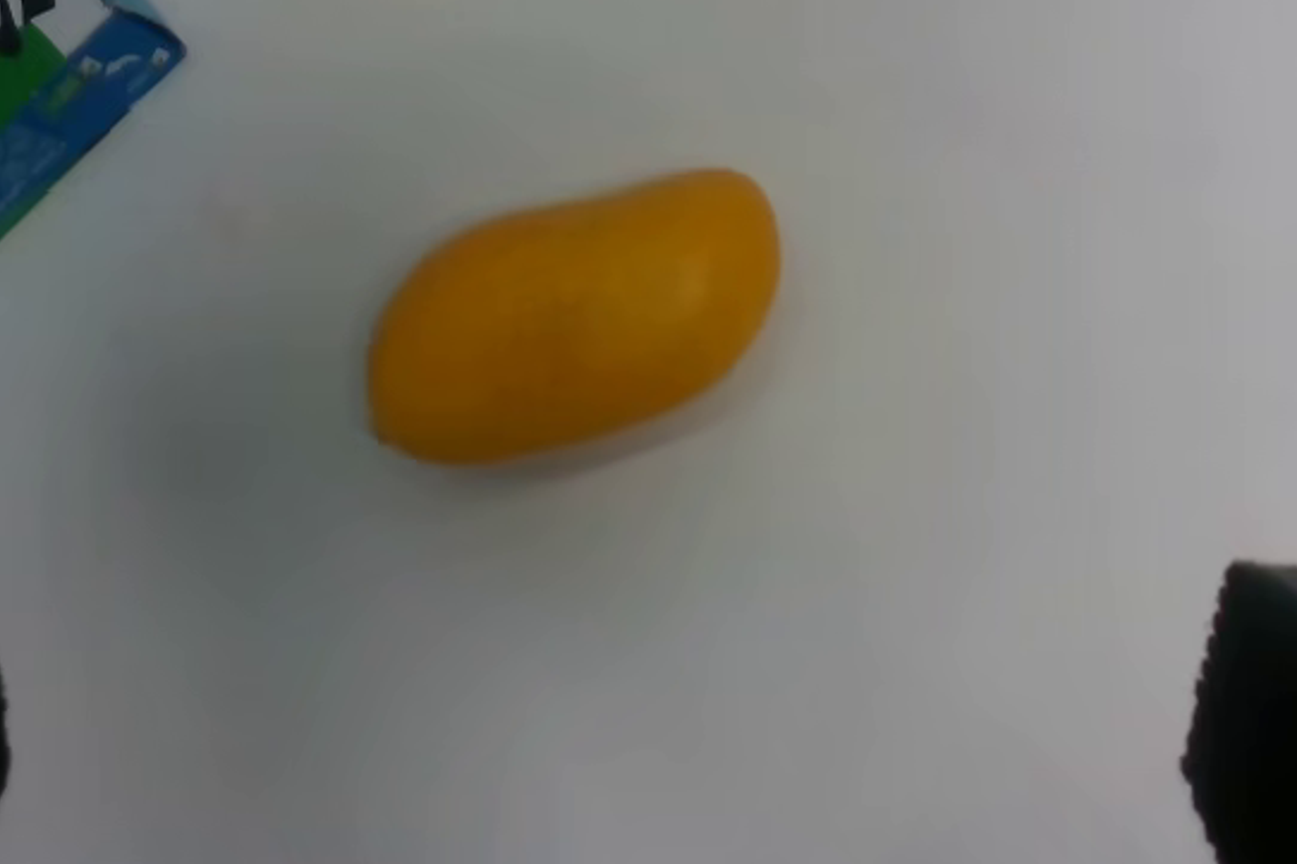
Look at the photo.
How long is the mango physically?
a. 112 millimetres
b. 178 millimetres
a
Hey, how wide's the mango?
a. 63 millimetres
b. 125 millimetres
a
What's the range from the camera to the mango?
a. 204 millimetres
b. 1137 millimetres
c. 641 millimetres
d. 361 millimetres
d
